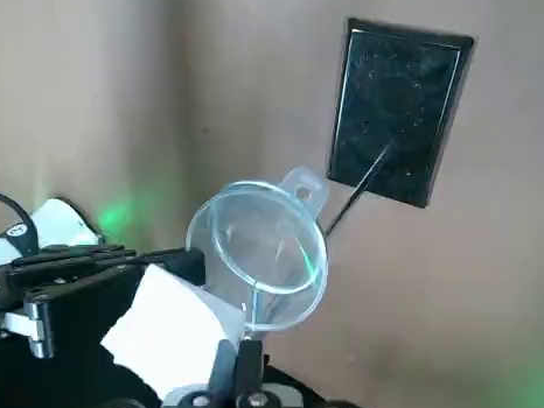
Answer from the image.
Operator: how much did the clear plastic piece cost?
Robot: can't tell from the photo
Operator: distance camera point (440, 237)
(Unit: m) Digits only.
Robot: 0.585
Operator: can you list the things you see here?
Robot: a black gripper, a white piece of paper, a clear plastic funnel-like cup, and a metal rod on a black rectangular base.
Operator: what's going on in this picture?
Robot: a black gripper is holding a piece of white paper next to a clear round plastic holder on a stand with a black base, with some green light on the surface.
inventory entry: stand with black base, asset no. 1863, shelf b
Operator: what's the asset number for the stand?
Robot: it's 1863
